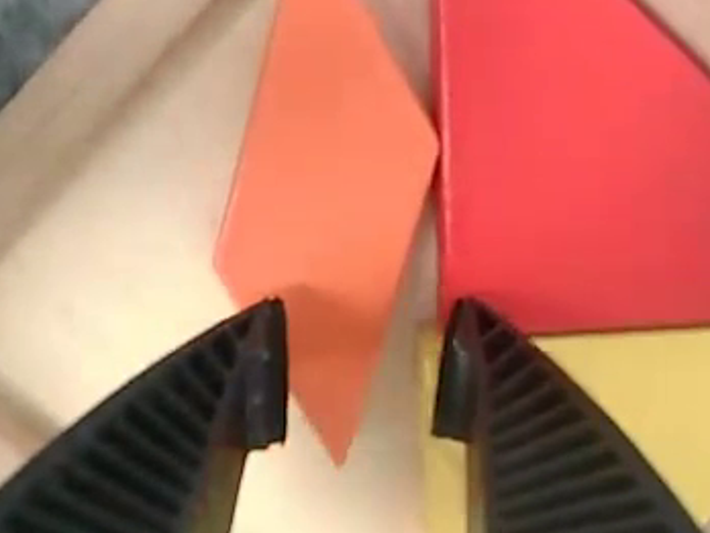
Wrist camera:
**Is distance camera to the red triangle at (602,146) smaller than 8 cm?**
No.

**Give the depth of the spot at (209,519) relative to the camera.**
9.8 cm.

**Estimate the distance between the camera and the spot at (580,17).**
12.0 cm.

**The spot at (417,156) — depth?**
12.5 cm.

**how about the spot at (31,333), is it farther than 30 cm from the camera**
No.

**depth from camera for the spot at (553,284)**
13.0 cm.

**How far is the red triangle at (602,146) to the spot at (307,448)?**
6.0 cm.

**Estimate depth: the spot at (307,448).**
13.8 cm.

